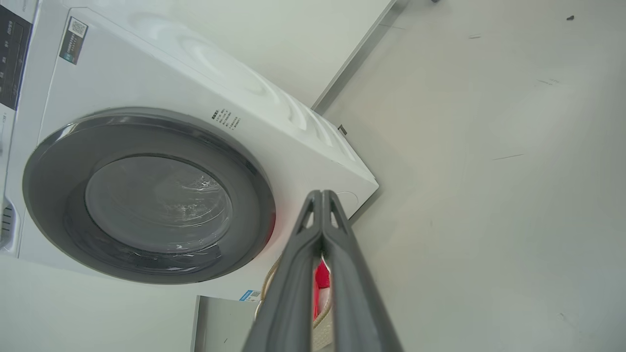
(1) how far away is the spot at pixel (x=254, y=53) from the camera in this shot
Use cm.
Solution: 93.3 centimeters.
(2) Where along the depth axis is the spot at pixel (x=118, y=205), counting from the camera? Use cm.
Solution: 52.6 centimeters.
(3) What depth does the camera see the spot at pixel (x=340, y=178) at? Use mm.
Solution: 571 millimeters.
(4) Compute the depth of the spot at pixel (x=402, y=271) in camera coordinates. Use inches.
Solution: 20.8 inches.
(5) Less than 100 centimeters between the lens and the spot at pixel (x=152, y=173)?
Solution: Yes.
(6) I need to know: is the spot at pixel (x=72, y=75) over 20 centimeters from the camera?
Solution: Yes.
